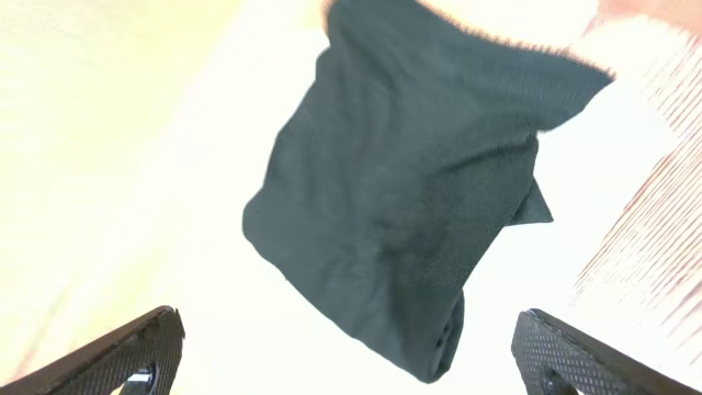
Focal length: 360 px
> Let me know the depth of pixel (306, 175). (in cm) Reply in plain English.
Looking through the camera, pixel (306, 175) is about 34.2 cm away.
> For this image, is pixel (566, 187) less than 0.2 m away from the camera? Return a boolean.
false
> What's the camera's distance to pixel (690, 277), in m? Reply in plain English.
In camera coordinates, pixel (690, 277) has a depth of 0.230 m.
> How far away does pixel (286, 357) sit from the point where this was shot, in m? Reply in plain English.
Pixel (286, 357) appears at a camera distance of 0.350 m.
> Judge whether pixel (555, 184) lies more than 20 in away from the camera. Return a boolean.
false
